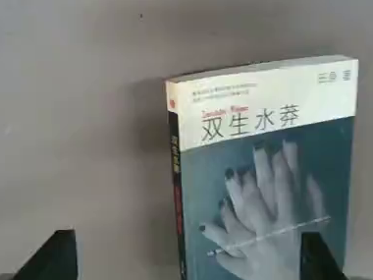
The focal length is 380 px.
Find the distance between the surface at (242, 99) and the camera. 28.0cm
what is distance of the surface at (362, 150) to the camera 35.4cm
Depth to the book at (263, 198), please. 31.9cm
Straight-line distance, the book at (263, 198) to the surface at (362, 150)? 11.6cm
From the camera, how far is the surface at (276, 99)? 29.1cm
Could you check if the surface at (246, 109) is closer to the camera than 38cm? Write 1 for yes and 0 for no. 1
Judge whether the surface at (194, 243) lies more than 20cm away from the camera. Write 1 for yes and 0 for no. 1
